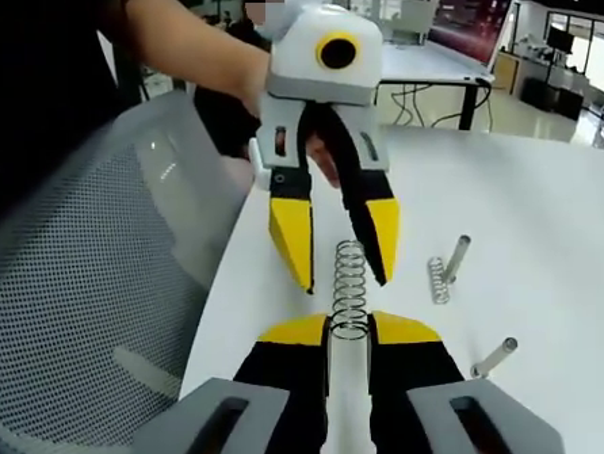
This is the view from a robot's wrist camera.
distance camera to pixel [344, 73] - 15.6 centimetres
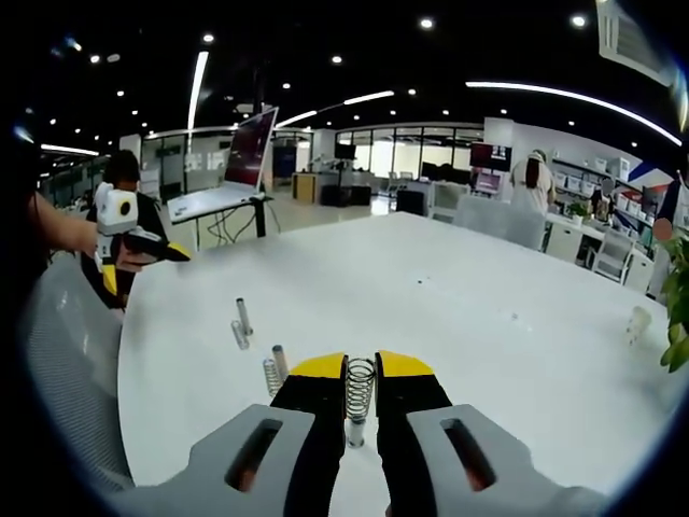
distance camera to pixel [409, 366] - 8.9 centimetres
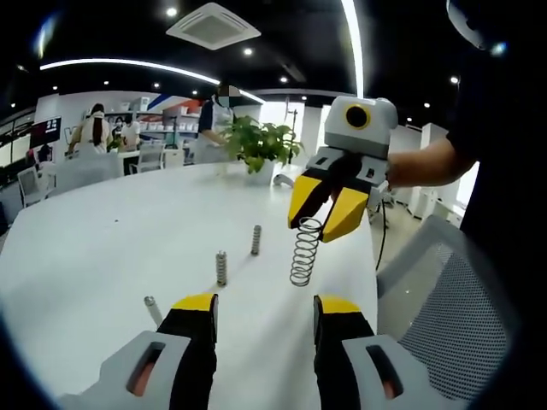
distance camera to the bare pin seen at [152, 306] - 13.2 centimetres
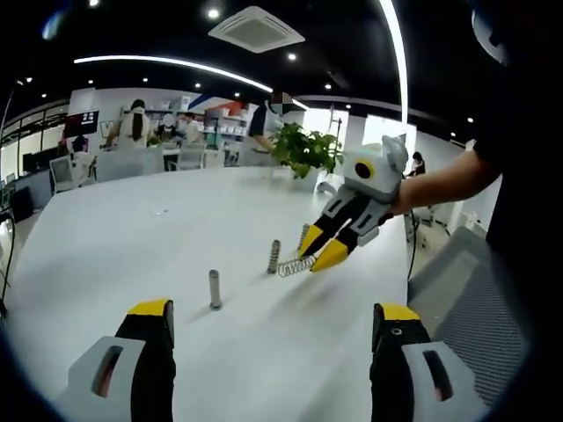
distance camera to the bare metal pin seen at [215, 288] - 19.7 centimetres
